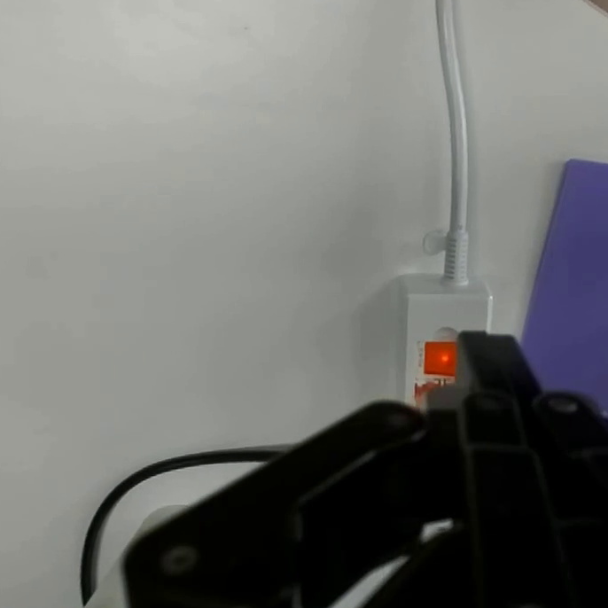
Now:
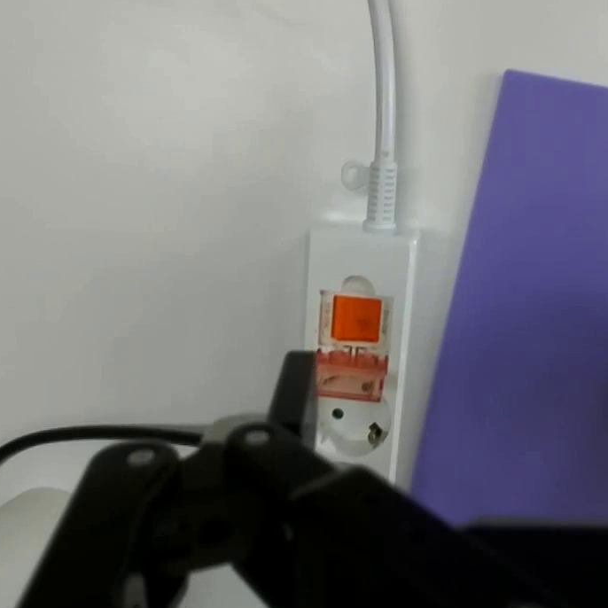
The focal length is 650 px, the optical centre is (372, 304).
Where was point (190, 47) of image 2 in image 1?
[294, 144]
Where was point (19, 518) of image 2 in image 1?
hidden
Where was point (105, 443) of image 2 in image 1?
[221, 469]
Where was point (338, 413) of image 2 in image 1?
hidden
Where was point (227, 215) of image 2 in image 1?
[326, 279]
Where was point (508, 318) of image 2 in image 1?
[560, 347]
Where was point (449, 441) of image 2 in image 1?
hidden
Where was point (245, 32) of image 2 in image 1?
[342, 130]
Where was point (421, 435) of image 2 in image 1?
hidden
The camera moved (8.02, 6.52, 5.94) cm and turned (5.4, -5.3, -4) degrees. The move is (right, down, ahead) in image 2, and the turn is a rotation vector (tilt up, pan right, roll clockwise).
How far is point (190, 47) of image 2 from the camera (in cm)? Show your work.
Same point in image 1: (294, 144)
Lens distortion: small
Without the rotation = (294, 144) rotated by (-5.4, 5.3, 4) degrees = (364, 206)
Parallax in x = 364 − 190 = 174 px
Pixels from centre = 364 − 372 = -8 px
Depth = (focal length × move right − pixels from centre × move ahead) / parallax = (650 × 8.02 − (-8) × 5.94) / 174 = (5213 − (-47.52)) / 174 = 5260.52 / 174 = 30.2 cm
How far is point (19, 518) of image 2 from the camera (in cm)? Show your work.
Same point in image 1: hidden, so can't triangulate
Depth ≈ 33.7 cm
